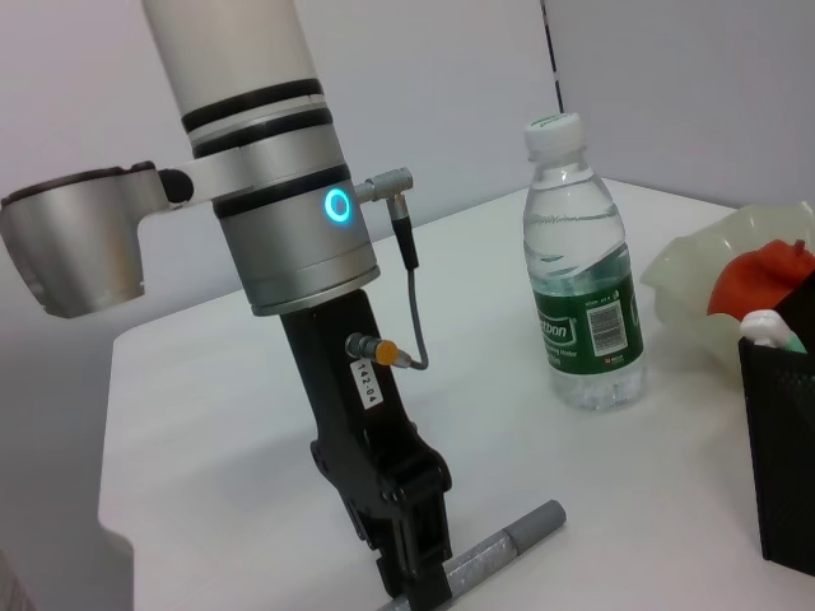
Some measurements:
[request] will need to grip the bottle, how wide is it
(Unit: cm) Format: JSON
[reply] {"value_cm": 6.0}
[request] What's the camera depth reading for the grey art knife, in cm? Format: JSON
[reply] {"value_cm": 38.0}
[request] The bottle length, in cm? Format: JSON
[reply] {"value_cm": 18.0}
